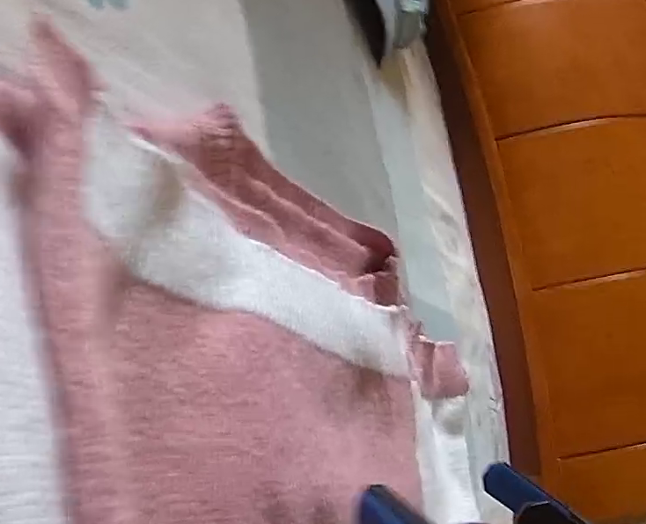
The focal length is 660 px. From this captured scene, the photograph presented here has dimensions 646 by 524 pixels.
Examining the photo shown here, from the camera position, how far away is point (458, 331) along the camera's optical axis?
70.2 cm

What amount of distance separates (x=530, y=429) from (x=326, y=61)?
2.272 ft

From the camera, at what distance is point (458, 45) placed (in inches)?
44.16

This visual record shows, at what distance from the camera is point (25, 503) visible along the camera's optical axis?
9.3cm

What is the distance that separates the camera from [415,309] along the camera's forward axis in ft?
1.797

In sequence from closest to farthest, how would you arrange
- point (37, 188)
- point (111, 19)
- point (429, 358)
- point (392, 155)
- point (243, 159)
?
point (37, 188), point (111, 19), point (243, 159), point (429, 358), point (392, 155)

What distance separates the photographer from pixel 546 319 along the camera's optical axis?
98.9cm

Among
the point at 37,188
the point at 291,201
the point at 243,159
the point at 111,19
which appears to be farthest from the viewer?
the point at 291,201

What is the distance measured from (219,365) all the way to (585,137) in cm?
100.5

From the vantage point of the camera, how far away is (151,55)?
245 millimetres

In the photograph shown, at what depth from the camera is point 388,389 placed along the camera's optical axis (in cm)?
34.2

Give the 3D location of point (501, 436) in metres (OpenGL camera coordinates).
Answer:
(0.250, -0.230, -0.859)

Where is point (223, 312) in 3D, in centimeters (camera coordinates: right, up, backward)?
(-3.1, -1.6, -20.4)

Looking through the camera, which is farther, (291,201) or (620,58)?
(620,58)

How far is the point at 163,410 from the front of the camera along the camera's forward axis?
170 mm

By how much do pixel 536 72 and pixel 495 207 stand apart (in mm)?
269

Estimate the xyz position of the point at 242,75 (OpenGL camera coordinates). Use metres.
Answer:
(-0.038, 0.096, -0.326)

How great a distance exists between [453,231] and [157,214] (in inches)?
27.49

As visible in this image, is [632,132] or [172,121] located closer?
[172,121]

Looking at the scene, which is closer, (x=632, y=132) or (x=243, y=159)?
(x=243, y=159)

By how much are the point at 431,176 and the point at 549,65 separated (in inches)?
18.31

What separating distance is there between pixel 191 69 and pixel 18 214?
171mm

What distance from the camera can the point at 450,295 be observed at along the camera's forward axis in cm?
71.2
